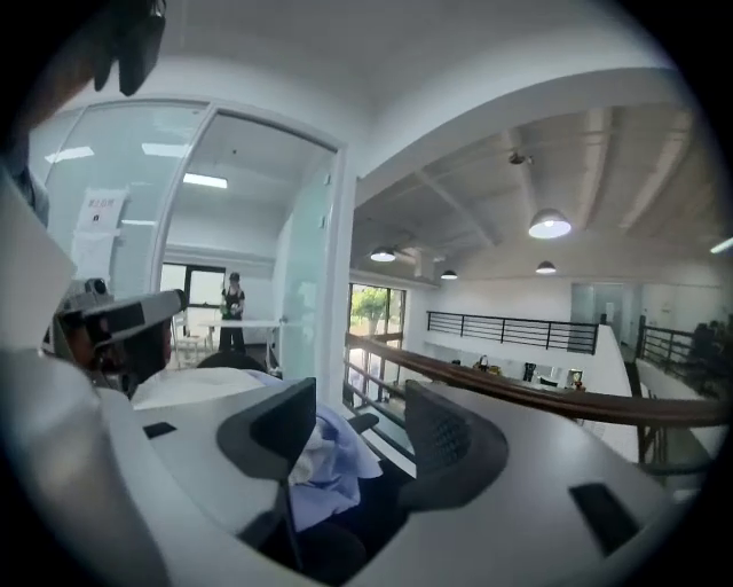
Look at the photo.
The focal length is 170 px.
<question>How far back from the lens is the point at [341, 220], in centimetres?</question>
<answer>104.2 cm</answer>
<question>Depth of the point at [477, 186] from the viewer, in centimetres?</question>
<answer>250.5 cm</answer>
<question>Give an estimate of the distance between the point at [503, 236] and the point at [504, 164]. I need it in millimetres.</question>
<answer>2528 mm</answer>
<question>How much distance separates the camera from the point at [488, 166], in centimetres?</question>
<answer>201.7 cm</answer>
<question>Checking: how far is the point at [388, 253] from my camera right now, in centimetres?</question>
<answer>314.4 cm</answer>
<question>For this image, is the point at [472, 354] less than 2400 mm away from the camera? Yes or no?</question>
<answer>No</answer>
